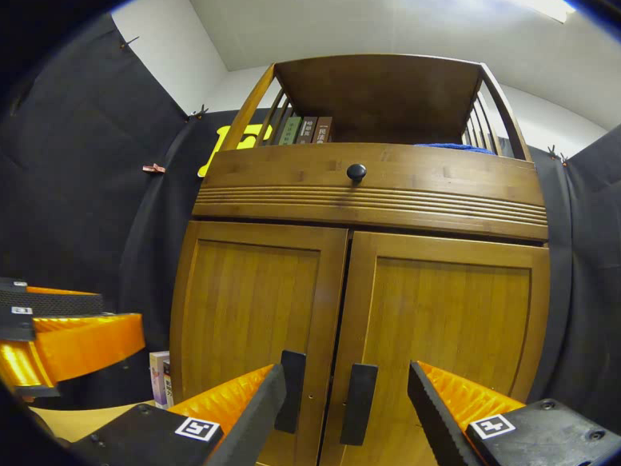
Question: how far away is the surface at 469,265 from the camera in this shot
A: 26.0 centimeters B: 95.5 centimeters C: 49.8 centimeters D: 13.5 centimeters
Answer: A

Question: Which is nearest the camera out of the surface at 207,209 and the surface at 359,441?
A: the surface at 359,441 B: the surface at 207,209
Answer: A

Question: Pick the nearer of the surface at 327,81 and the surface at 381,256.
A: the surface at 327,81 B: the surface at 381,256
Answer: B

Question: Can you tell how far the surface at 341,201 is from the camera?
A: 33.5 centimeters B: 71.3 centimeters
Answer: A

